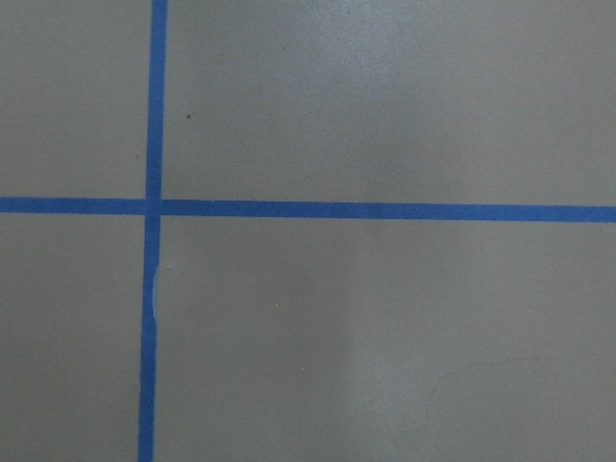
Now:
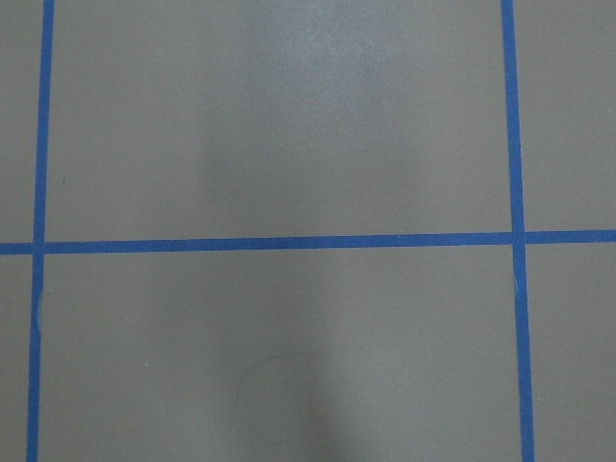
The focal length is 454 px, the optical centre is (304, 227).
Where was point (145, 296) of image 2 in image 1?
[300, 277]
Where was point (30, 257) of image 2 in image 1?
[140, 218]
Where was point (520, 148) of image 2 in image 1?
out of view
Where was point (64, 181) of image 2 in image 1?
[189, 117]
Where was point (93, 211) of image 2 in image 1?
[230, 160]
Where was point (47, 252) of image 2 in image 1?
[165, 212]
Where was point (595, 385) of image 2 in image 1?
out of view
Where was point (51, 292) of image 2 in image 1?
[171, 267]
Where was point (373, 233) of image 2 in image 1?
[613, 203]
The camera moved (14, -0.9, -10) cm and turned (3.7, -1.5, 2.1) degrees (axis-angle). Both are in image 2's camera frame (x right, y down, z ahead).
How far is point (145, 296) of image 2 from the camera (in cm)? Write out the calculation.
Match in image 1: (300, 277)
Lens distortion: small
Corrected for the turn = (300, 277) rotated by (-3.7, 1.5, -2.1) degrees = (314, 307)
Parallax in x = 314 - 145 = 169 px
Pixels from centre = 314 - 304 = 10 px
Depth = (focal length * move right - pixels from centre * move ahead) / parallax = (454 * 14 - 10 * (-10)) / 169 = (6356 - (-100)) / 169 = 6456 / 169 = 38.2 cm
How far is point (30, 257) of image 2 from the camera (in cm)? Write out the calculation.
Match in image 1: (140, 218)
Lens distortion: small
Corrected for the turn = (140, 218) rotated by (-3.7, 1.5, -2.1) degrees = (153, 253)
Parallax in x = 153 - 30 = 123 px
Pixels from centre = 153 - 304 = -151 px
Depth = (focal length * move right - pixels from centre * move ahead) / parallax = (454 * 14 - (-151) * (-10)) / 123 = (6356 - 1510) / 123 = 4846 / 123 = 39.4 cm
